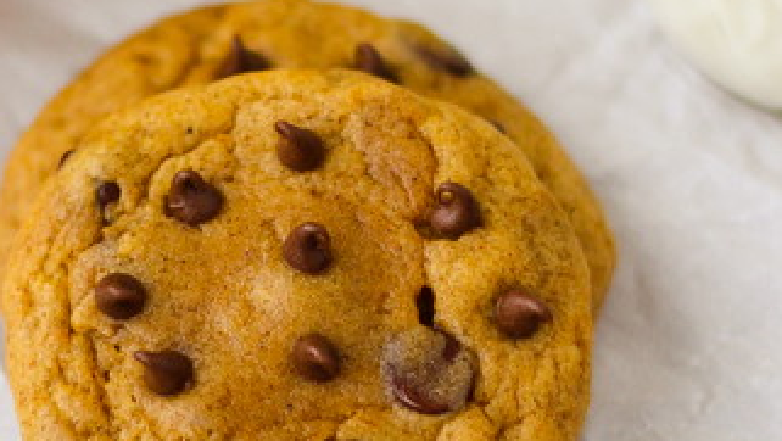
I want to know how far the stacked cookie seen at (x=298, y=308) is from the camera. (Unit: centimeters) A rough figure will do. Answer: 35 centimeters
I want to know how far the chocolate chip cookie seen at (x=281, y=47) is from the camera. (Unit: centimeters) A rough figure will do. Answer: 38 centimeters
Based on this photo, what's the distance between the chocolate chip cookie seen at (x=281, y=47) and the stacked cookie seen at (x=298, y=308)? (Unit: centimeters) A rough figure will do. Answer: 5 centimeters
